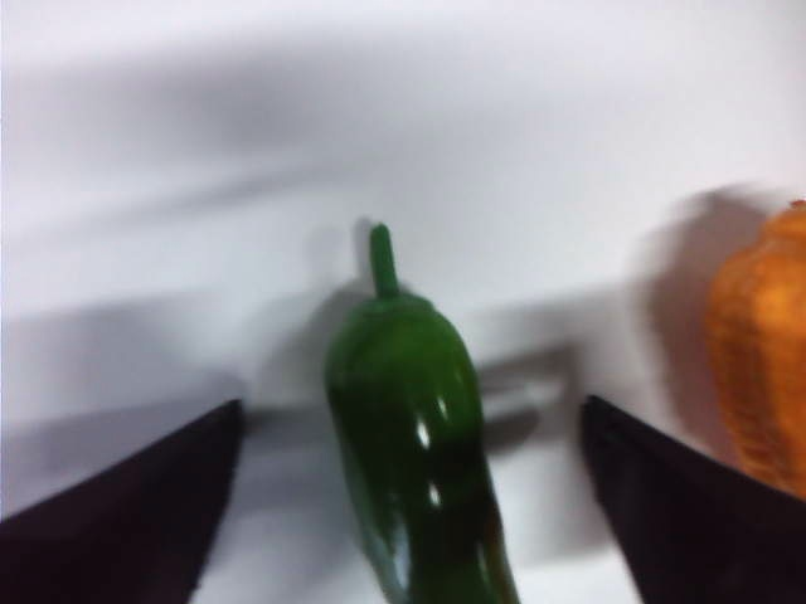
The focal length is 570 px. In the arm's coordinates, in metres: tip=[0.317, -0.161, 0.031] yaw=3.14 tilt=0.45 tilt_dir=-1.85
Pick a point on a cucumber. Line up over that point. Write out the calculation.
Cucumber: pixel (416, 453)
Spot straight below the gripper: (412, 418)
Error right in the picture ≈ -0.002 m
Error up in the picture ≈ -0.004 m
Picture right, in the arm's axes = (cos(yaw), sin(yaw)) = (cos(3.14), sin(3.14)) = (-1.000, 0.002)
Picture up, in the arm's axes = (-sin(yaw), cos(yaw)) = (-0.002, -1.000)
Move = error right × picture right + error up × picture up = -0.002 × (-1.000, 0.002) + (-0.004) × (-0.002, -1.000) = (0.002, 0.004) m
Goal = tip + move = (0.317, -0.161) + (0.002, 0.004) = (0.319, -0.157) m
Distance to move = √(0.002² + 0.004²) = 0.004 m
Lined up before moving (within 0.02 m)? 0.004 < 0.02, so yes
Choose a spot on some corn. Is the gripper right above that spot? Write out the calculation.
Corn: pixel (761, 352)
Spot straight below the gripper: (412, 418)
Error right in the picture ≈ 0.066 m
Error up in the picture ≈ 0.014 m
Picture right, in the arm's axes = (cos(yaw), sin(yaw)) = (cos(3.14), sin(3.14)) = (-1.000, 0.002)
Picture up, in the arm's axes = (-sin(yaw), cos(yaw)) = (-0.002, -1.000)
Move = error right × picture right + error up × picture up = 0.066 × (-1.000, 0.002) + 0.014 × (-0.002, -1.000) = (-0.066, -0.014) m
Goal = tip + move = (0.317, -0.161) + (-0.066, -0.014) = (0.251, -0.175) m
Distance to move = √((-0.066)² + (-0.014)²) = 0.067 m
Lined up (within 0.02 m)? 0.067 ≥ 0.02, so no
